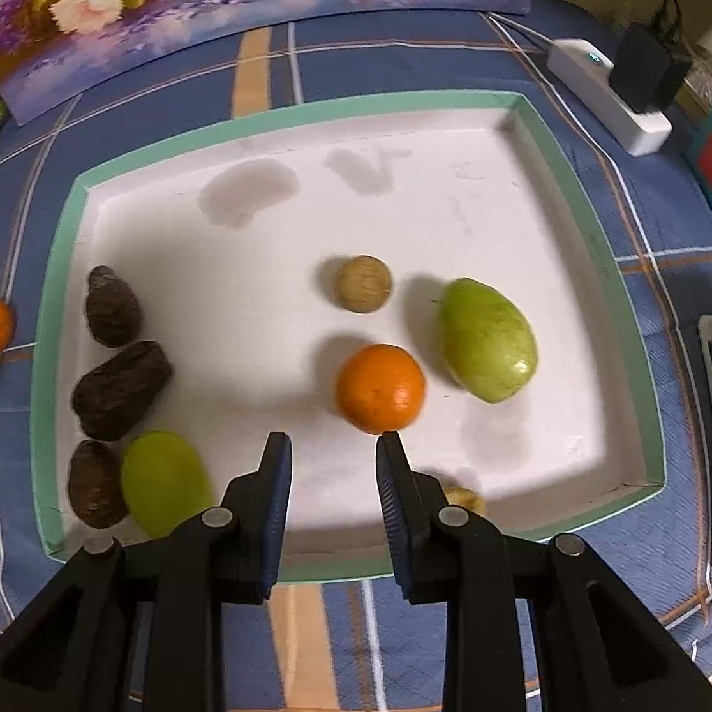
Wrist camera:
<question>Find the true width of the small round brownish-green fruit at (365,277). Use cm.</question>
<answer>That'd be about 2.4 centimeters.</answer>
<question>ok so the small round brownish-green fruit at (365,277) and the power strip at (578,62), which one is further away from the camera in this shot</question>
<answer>The power strip, by depth.</answer>
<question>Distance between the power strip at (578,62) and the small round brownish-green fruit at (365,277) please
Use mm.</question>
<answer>approx 266 millimeters</answer>
